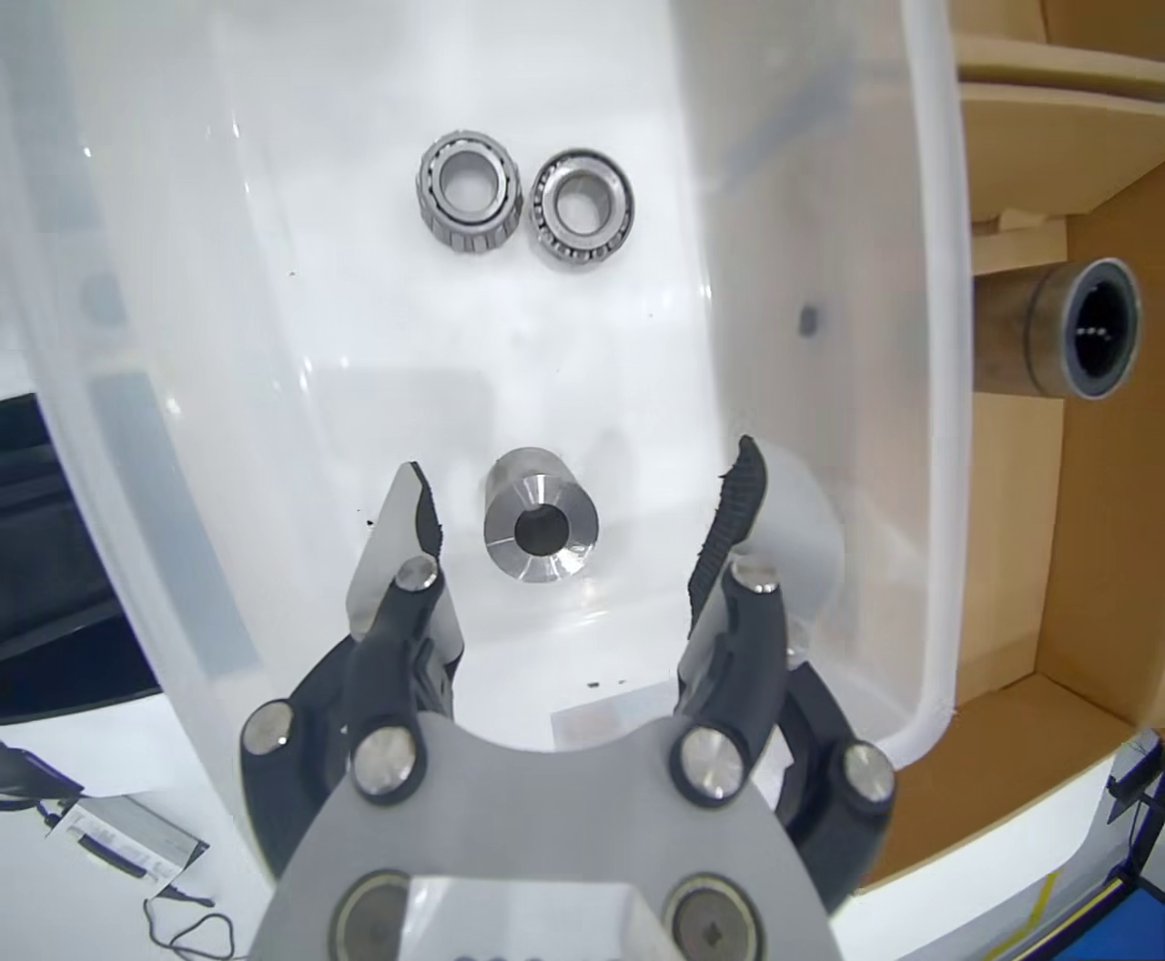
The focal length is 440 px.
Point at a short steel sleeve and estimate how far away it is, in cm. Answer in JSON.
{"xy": [541, 529], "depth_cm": 14.0}
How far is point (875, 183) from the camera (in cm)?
10.2
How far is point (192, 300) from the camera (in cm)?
15.5
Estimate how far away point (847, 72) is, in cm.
10.0
